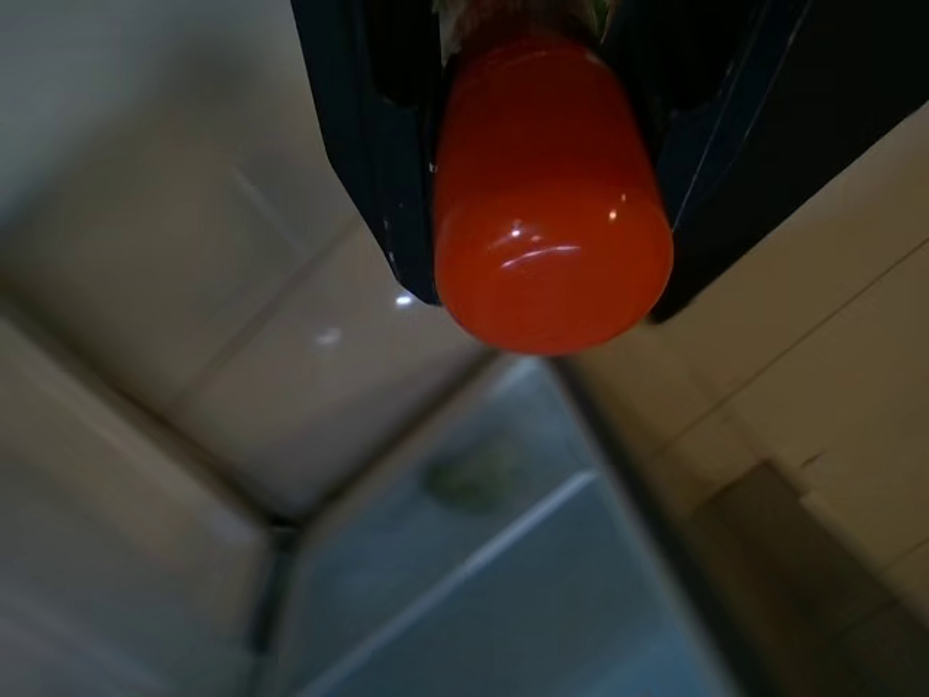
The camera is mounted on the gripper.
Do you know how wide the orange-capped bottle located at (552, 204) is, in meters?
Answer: 0.025
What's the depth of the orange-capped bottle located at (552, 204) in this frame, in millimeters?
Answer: 58
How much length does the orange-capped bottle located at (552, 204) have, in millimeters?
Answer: 38
